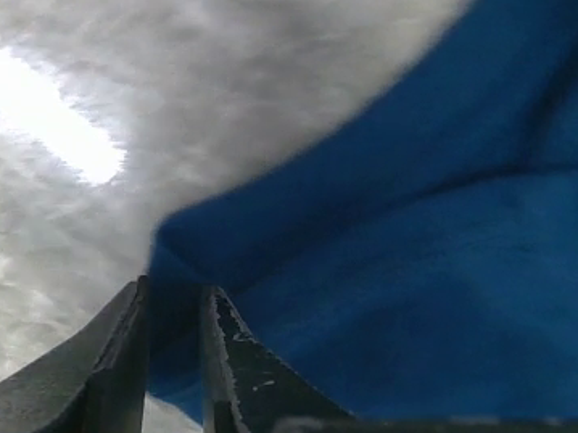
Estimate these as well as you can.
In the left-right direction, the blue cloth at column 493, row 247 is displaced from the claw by 7.6 centimeters to the right.
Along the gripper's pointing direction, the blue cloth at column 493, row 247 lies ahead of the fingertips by 1.1 centimeters.
